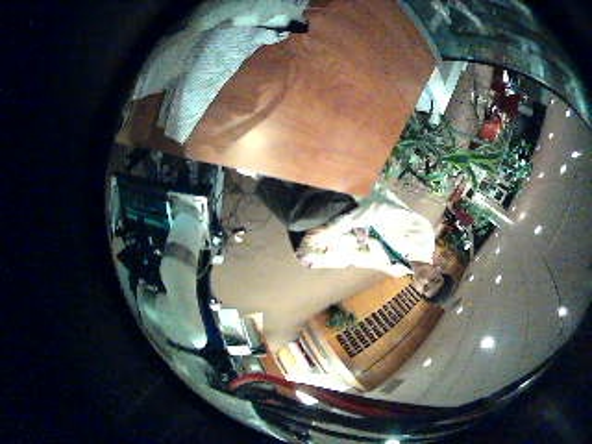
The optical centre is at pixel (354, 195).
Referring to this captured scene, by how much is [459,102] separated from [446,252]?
633.6 centimetres

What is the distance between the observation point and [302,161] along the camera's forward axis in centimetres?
30.7

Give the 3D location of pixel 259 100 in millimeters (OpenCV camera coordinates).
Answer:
(-175, -174, 191)

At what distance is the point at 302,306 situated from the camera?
2.46 m

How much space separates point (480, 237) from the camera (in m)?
4.85

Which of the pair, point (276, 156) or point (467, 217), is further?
point (467, 217)

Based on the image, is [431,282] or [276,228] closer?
[431,282]

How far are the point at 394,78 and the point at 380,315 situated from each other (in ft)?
18.49

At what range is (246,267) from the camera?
1220 mm

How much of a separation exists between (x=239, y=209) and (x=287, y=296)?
1.99 metres

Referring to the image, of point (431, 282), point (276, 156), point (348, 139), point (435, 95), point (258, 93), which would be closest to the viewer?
point (258, 93)

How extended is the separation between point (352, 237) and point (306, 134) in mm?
619

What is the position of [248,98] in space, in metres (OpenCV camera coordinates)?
(-0.192, -0.174, 0.177)

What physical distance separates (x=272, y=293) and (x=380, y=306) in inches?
143.84

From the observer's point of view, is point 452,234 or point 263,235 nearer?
point 263,235

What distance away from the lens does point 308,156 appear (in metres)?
0.31

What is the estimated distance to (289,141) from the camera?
266 mm

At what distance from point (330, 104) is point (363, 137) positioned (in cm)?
13.1

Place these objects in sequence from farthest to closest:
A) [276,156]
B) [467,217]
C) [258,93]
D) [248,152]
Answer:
[467,217] → [276,156] → [248,152] → [258,93]

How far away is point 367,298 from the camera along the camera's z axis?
12.915ft

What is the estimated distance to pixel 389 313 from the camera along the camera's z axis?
381.4cm

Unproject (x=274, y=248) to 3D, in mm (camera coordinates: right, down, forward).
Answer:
(-886, 589, 1340)

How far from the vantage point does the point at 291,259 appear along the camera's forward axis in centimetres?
157.0
